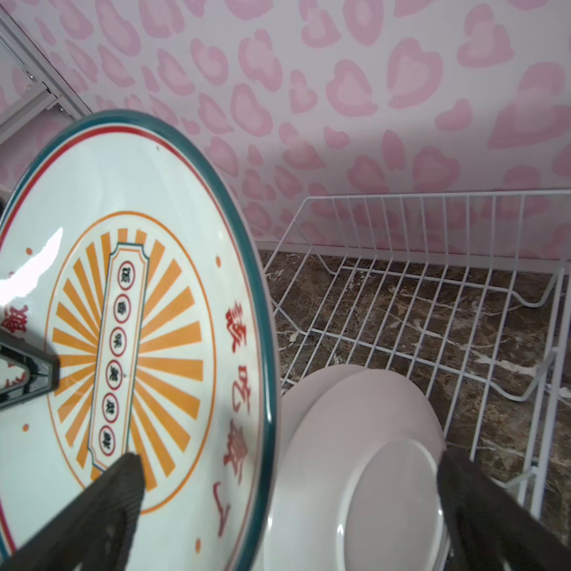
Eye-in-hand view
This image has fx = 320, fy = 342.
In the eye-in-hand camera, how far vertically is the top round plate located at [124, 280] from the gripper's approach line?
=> up by 1.0in
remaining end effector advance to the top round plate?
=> roughly 2.8in
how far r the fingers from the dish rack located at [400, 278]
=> roughly 16.2in
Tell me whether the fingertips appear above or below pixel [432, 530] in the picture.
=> above
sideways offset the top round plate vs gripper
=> left by 3.0in
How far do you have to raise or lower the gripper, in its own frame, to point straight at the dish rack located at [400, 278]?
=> down by 4.4in
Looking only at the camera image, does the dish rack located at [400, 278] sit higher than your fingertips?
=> yes
